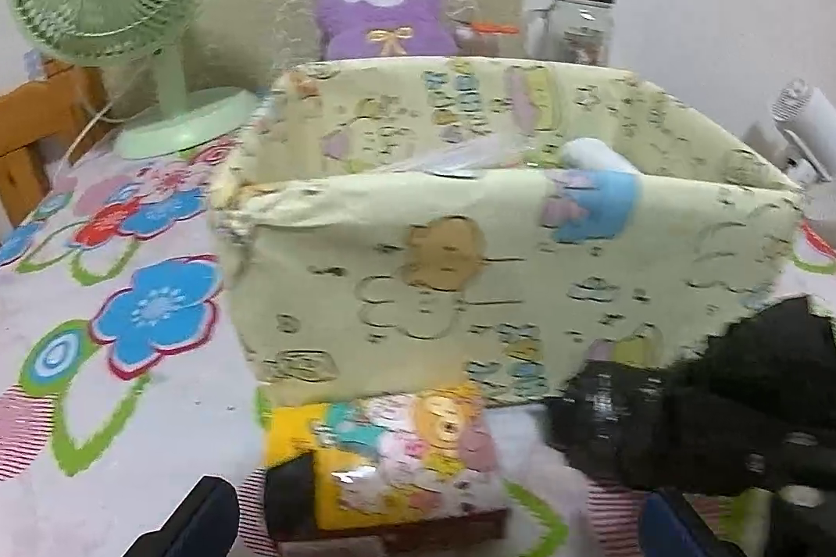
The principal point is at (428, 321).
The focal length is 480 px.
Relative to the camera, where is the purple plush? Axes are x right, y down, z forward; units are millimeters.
(-61, -352, 399)
